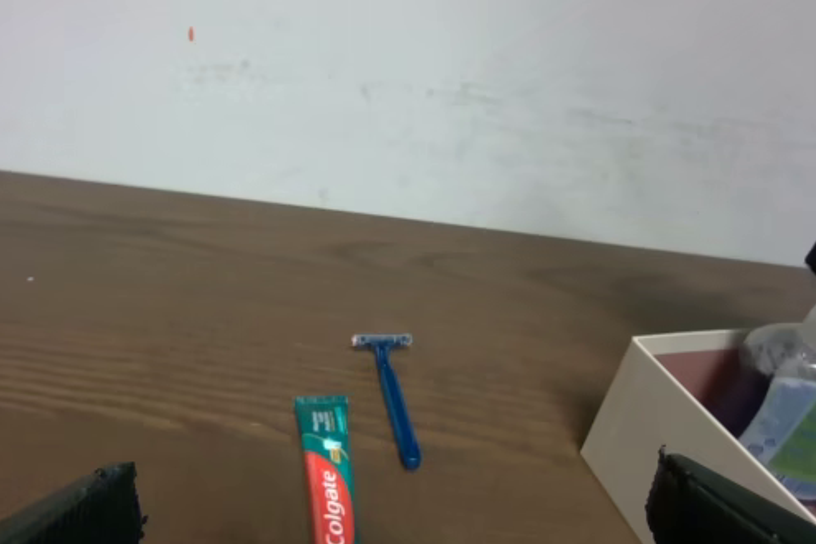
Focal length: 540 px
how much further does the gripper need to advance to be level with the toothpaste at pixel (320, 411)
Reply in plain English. For the fingertips to be even with the toothpaste at pixel (320, 411), the arm must advance 19.1 cm.
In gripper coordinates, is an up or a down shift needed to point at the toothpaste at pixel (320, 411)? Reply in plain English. In the end effector's frame, the vertical direction toward the toothpaste at pixel (320, 411) is down.
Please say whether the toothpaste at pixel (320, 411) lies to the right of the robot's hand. nope
